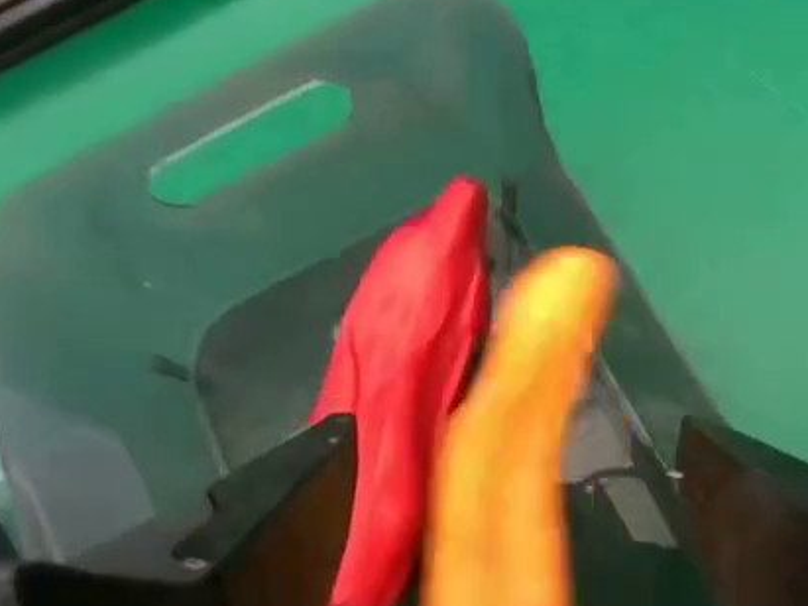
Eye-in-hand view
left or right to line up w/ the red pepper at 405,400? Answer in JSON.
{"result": "left"}
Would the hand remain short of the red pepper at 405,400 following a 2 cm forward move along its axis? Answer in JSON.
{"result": true}
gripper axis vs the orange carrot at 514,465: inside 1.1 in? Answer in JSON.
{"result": true}
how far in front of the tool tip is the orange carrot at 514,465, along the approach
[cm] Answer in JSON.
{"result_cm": 2.0}
